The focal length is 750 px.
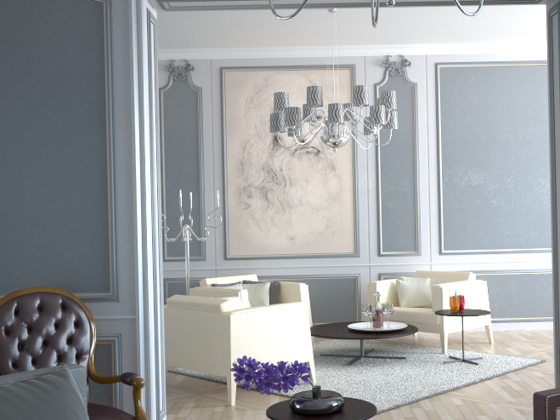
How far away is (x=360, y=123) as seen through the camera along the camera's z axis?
7.19 meters

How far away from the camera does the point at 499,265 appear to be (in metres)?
7.12

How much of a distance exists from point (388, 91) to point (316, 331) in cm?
192

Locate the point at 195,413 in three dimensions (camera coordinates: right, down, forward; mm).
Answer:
(-489, 1176, 4365)

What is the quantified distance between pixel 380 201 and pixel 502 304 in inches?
60.5

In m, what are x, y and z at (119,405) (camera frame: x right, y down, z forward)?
(-0.75, 0.92, 3.58)

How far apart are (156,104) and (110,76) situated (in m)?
0.32

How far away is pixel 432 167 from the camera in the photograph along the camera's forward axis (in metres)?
7.16

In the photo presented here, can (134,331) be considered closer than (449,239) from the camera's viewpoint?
Yes

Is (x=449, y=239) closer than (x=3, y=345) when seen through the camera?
No

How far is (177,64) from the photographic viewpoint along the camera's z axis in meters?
7.27

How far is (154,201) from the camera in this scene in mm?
3682

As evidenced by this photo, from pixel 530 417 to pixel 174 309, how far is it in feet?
7.63

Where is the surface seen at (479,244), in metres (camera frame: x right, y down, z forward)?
(1.91, 0.33, 7.13)

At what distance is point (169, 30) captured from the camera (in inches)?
255

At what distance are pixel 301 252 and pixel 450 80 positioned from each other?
2187mm

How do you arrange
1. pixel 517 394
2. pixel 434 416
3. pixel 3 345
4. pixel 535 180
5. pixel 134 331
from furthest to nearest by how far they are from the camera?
pixel 535 180 > pixel 517 394 > pixel 434 416 > pixel 134 331 > pixel 3 345

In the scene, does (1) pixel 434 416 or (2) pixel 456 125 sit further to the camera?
(2) pixel 456 125

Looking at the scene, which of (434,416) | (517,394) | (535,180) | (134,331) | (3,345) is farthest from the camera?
(535,180)

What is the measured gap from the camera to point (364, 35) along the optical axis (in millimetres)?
6729

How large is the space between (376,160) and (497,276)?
1.61 m

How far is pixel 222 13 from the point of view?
19.6 ft

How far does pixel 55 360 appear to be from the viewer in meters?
3.32
